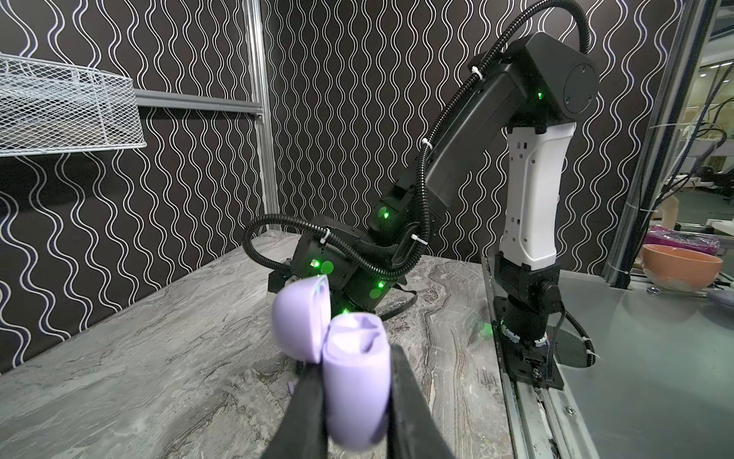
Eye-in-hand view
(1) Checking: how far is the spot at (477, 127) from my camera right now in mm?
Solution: approx. 297 millimeters
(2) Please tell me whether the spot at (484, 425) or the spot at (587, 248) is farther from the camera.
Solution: the spot at (587, 248)
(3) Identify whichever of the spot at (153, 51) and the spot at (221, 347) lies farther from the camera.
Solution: the spot at (153, 51)
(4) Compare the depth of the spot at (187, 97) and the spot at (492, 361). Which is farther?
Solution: the spot at (187, 97)
